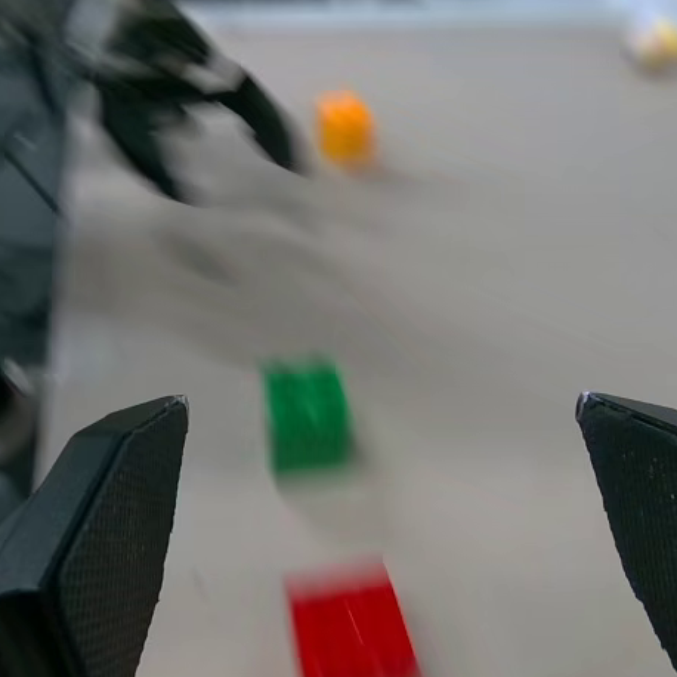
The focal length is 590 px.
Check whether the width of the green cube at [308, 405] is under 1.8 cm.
no
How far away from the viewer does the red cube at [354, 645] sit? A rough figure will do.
16 cm
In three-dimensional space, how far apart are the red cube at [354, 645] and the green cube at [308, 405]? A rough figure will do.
9 cm
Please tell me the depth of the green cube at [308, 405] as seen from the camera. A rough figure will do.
22 cm
